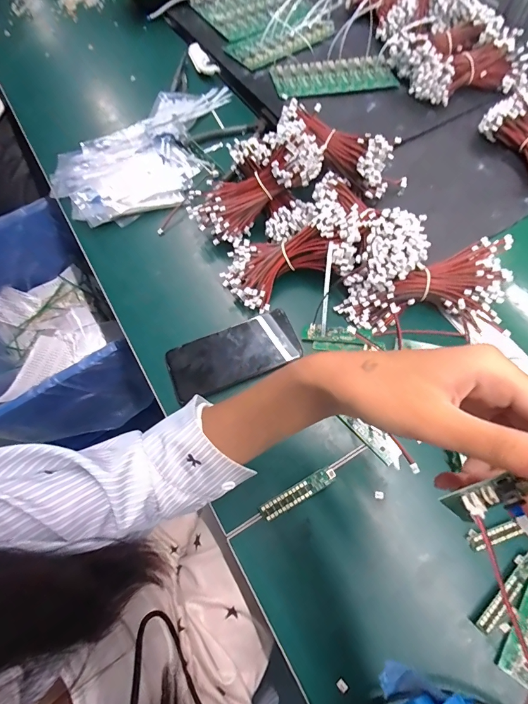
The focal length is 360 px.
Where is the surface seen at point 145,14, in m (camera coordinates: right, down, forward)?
(-0.219, -0.625, 0.658)

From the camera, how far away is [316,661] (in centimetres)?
32.4

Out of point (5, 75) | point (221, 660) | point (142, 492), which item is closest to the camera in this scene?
point (142, 492)

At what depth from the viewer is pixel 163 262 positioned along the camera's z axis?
19.27 inches

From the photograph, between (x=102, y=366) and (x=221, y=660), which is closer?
(x=221, y=660)

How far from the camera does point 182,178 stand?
20.03 inches

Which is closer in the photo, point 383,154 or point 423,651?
point 423,651

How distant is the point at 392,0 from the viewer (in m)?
0.60

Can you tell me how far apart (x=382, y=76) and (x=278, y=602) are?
74.5 centimetres

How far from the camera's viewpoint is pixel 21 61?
0.73 meters

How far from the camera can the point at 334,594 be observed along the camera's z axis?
0.34 m

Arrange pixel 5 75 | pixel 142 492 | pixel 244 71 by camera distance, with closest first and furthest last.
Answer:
pixel 142 492
pixel 244 71
pixel 5 75

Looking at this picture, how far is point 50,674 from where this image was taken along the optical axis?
0.21 m

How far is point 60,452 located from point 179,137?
495 millimetres

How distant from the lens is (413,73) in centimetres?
54.6

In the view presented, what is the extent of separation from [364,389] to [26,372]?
725 mm

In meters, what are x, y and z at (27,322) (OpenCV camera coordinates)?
(-0.533, -0.066, 0.800)

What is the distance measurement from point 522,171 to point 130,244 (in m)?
0.56

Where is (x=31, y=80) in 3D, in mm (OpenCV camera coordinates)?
(-495, -579, 756)

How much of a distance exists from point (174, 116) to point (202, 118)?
0.146 feet

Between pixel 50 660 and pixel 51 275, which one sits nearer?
pixel 50 660

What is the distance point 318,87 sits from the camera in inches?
22.09

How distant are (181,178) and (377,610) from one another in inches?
22.30
